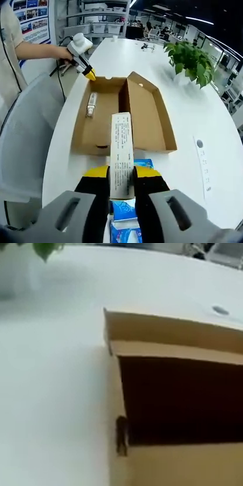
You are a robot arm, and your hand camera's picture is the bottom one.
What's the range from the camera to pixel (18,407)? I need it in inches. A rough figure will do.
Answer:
10 in.
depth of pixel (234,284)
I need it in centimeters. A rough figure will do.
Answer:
78 cm.
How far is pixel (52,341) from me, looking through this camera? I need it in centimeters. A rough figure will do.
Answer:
36 cm.
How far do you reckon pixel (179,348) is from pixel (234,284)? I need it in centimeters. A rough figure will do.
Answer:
59 cm.
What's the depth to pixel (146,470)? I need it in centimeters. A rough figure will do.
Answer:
21 cm.
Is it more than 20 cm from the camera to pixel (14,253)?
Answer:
Yes.
